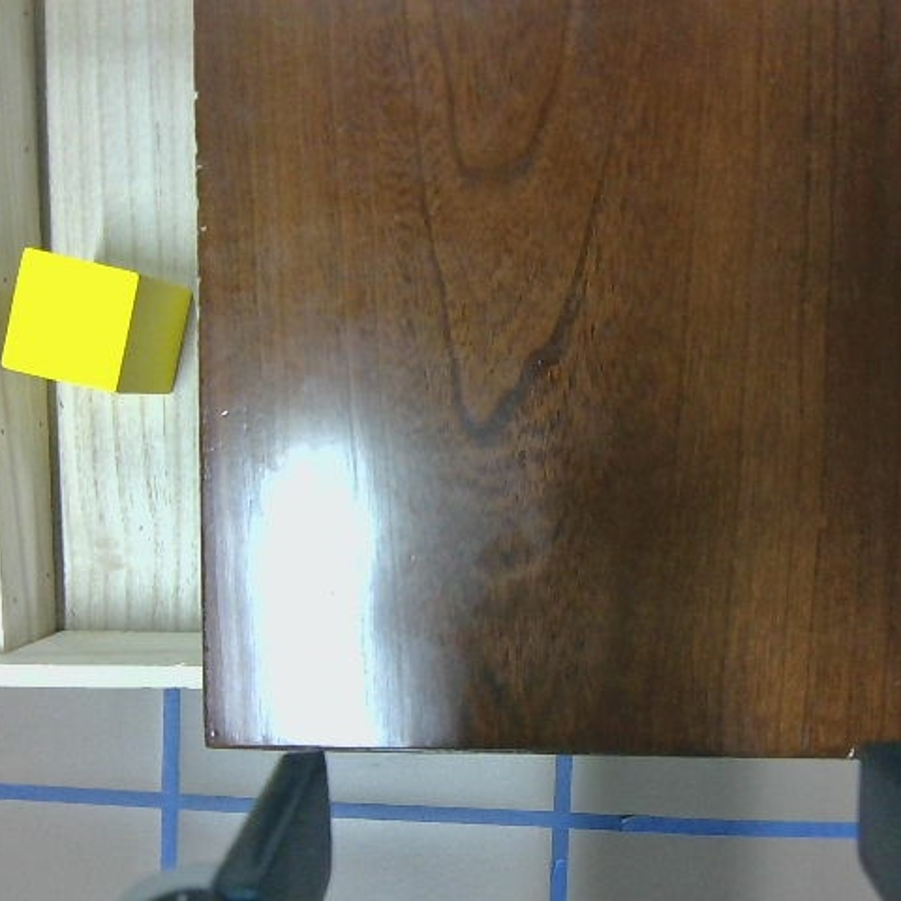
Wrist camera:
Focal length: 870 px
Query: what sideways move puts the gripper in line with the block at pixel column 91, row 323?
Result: left 0.185 metres
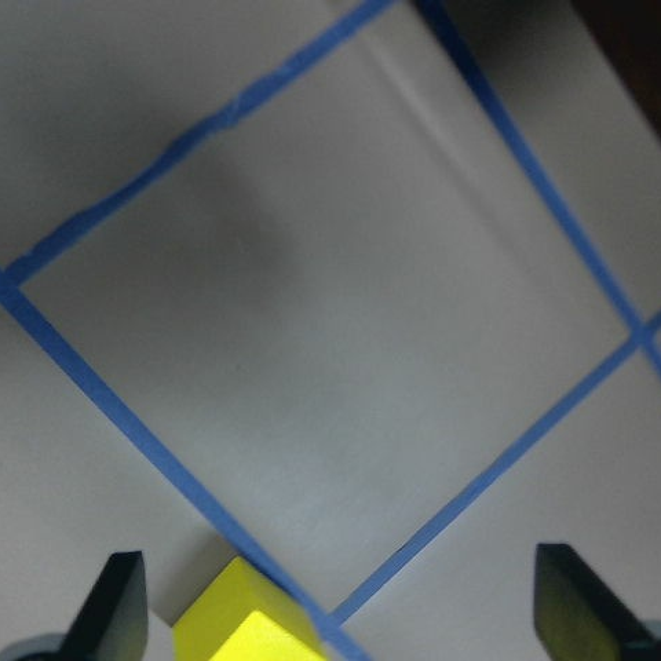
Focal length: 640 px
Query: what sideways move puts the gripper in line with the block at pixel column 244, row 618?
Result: left 0.031 metres
